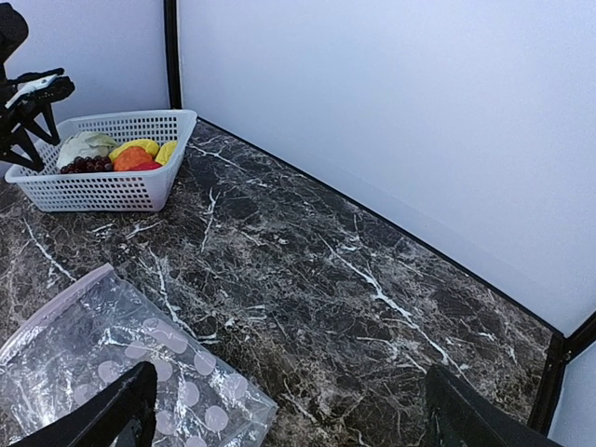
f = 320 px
### How far back from the lens is pixel 539,102? Measure in millimetres. No need to be exact.
Its depth is about 313 mm.

### From where this photo was taken, how far away is pixel 555,272? Measure in millimetres. No need to be exact.
Close to 376 mm.

### Give the depth of pixel 186,223 relative to the camera. Measure in millimetres. No need to be exact.
512 mm from the camera.

### How much distance separates the camera from pixel 175,69? Measure in millimetres. No need to be exact.
877 mm from the camera.

### So how far away from us is pixel 399,324 in this picture? Measure in millimetres. No need to be exact.
The camera is 393 mm from pixel 399,324.

### At what distance from the camera does pixel 386,320 appear? Measure in millimetres. No need to be exact.
Somewhere near 398 mm.

### What's the z-distance of pixel 561,226 from the camera? Measure in millimetres. No need to be exact.
Pixel 561,226 sits about 349 mm away.

